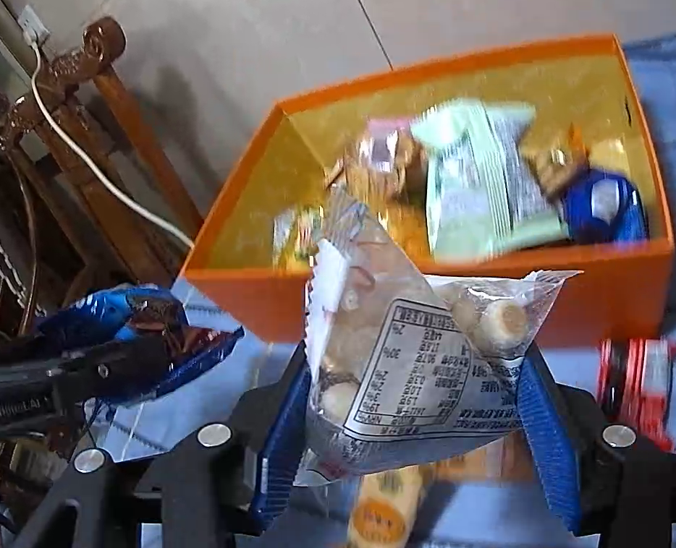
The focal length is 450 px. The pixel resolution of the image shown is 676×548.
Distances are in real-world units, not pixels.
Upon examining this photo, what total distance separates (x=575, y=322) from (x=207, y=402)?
1.098 ft

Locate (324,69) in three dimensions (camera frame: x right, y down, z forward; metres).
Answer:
(-0.025, -0.267, 0.543)

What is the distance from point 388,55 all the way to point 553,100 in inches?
9.16

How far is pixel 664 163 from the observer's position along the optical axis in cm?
29.9

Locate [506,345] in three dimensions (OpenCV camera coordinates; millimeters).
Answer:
(42, 19, 107)

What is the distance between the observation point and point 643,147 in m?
0.225

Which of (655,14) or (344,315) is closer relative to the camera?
(344,315)

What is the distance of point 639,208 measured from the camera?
22.9 cm

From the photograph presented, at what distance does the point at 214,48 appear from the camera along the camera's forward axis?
0.570 m

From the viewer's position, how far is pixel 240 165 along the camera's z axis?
395mm

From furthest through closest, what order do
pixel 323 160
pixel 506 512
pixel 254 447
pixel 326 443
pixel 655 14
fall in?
pixel 323 160
pixel 655 14
pixel 506 512
pixel 326 443
pixel 254 447

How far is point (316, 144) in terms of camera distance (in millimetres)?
472

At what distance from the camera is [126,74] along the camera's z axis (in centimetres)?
68.0

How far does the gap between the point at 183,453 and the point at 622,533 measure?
74 mm

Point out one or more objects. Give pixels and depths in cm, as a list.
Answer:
- blue bag [142,316]: 20.7 cm
- yellow packet [389,511]: 23.9 cm
- red packet [635,381]: 21.6 cm

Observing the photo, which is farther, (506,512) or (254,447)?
(506,512)

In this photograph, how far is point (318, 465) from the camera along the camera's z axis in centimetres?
10.6

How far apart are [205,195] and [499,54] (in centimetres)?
75.6
